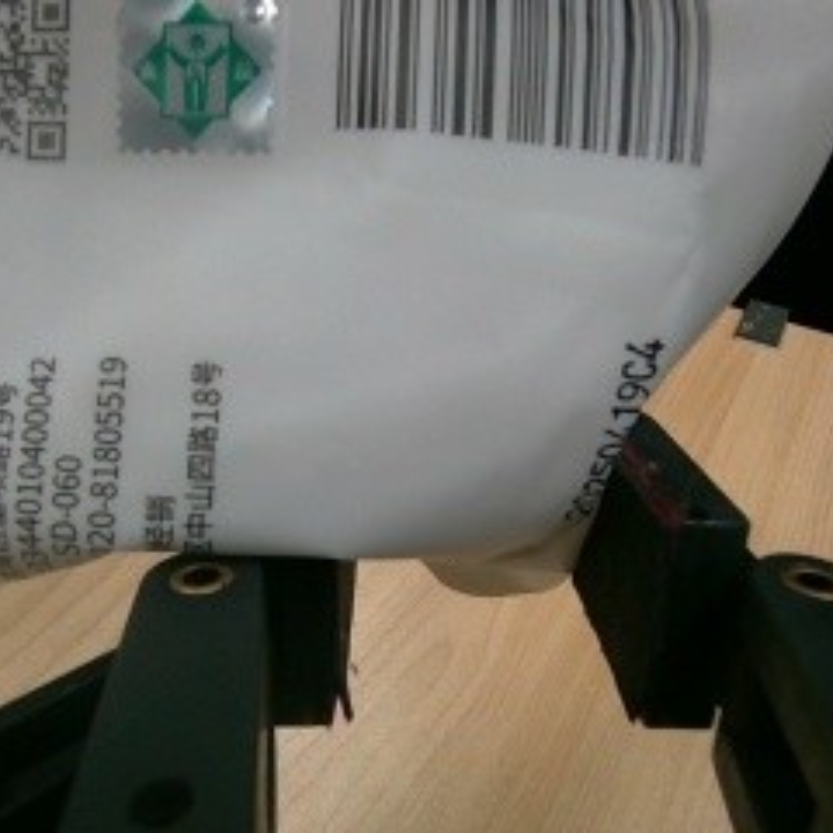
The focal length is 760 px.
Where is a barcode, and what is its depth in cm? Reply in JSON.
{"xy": [560, 74], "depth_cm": 6.4}
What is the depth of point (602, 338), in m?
0.068
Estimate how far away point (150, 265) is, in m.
0.065
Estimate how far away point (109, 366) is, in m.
0.064
